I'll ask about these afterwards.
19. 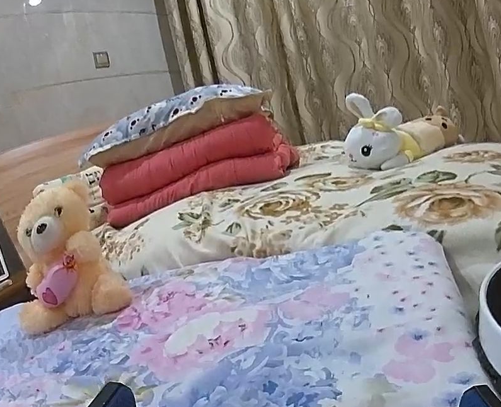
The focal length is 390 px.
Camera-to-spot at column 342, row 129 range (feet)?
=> 5.5 ft
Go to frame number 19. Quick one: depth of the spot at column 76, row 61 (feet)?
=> 5.4 ft
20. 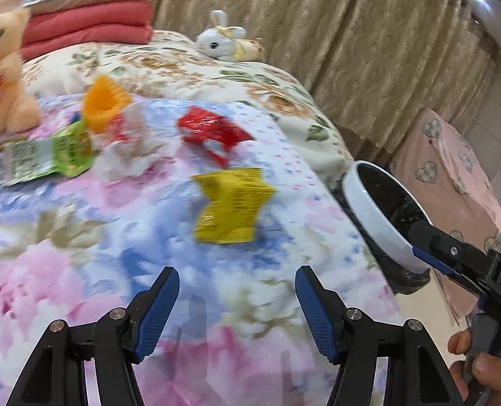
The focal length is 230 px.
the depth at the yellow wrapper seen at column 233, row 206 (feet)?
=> 0.5 ft
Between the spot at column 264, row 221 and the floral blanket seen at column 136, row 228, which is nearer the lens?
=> the floral blanket seen at column 136, row 228
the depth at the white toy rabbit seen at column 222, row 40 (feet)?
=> 2.1 ft
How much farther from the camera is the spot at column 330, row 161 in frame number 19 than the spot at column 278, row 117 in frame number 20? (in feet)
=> 2.2 ft
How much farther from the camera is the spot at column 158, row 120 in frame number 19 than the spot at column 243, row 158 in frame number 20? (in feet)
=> 2.7 ft
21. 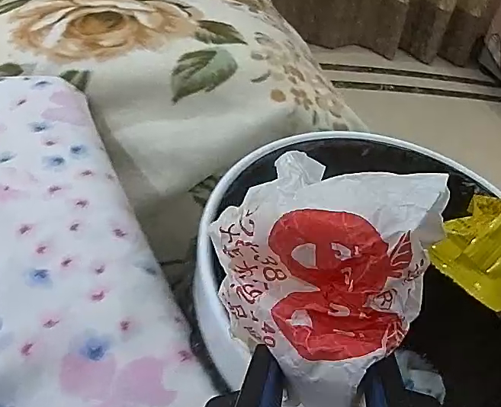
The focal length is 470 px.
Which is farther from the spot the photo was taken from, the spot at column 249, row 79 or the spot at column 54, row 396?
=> the spot at column 249, row 79
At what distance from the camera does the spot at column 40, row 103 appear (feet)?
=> 1.1 ft
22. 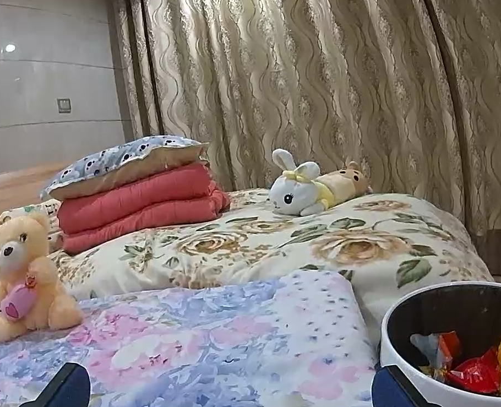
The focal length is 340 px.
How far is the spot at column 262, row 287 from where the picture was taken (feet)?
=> 1.7 ft
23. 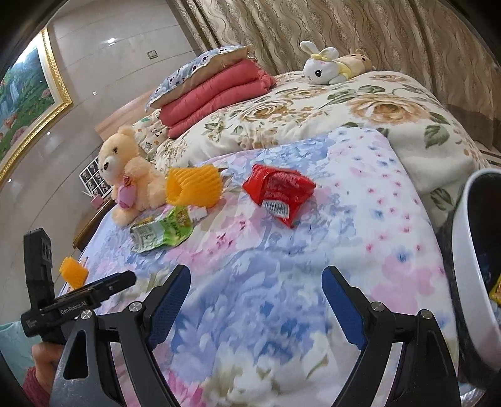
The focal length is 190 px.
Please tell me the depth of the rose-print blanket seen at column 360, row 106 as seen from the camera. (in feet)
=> 1.0 ft
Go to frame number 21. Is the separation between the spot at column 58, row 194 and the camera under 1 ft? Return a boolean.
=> true
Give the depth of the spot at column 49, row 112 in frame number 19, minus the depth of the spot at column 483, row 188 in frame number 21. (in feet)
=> 4.1 ft
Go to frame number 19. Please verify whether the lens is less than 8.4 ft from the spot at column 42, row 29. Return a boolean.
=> true
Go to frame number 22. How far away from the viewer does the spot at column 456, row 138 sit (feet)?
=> 4.4 ft
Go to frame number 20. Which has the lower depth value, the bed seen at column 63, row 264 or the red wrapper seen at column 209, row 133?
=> the bed
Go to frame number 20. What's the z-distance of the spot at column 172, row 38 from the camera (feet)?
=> 2.8 ft
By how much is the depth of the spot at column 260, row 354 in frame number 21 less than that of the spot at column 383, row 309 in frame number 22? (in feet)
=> 1.2 ft
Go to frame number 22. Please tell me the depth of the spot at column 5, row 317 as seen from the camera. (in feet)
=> 1.4 ft
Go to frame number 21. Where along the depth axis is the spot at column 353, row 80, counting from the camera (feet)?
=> 4.9 ft
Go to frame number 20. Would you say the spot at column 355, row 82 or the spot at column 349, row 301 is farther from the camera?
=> the spot at column 355, row 82
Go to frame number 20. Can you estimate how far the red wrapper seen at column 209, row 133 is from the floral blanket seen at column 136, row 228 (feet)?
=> 0.4 ft
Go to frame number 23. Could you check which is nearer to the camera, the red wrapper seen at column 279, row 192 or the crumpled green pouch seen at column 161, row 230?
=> the red wrapper
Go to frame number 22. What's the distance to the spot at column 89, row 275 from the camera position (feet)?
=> 2.7 ft
